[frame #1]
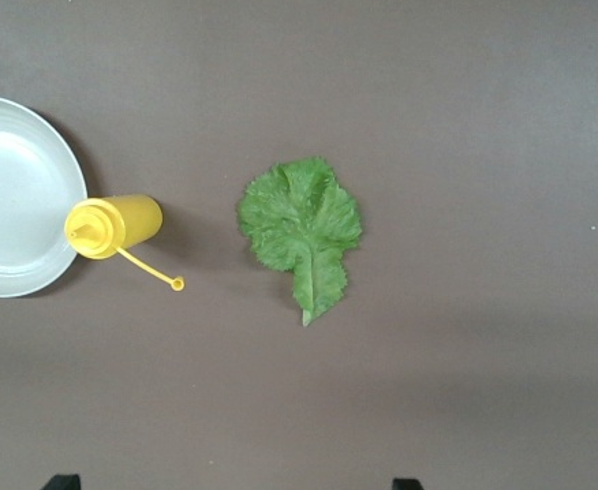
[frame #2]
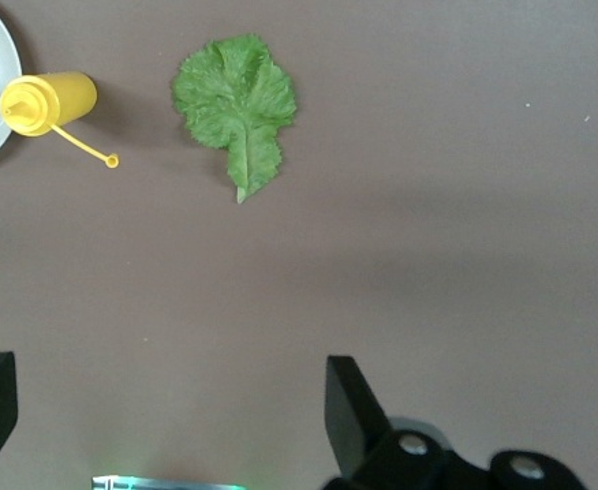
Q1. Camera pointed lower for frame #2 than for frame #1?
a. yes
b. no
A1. a

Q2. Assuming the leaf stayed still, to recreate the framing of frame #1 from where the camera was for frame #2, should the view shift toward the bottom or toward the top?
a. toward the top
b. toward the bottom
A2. a

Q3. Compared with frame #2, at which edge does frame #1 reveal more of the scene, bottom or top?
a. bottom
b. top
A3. b

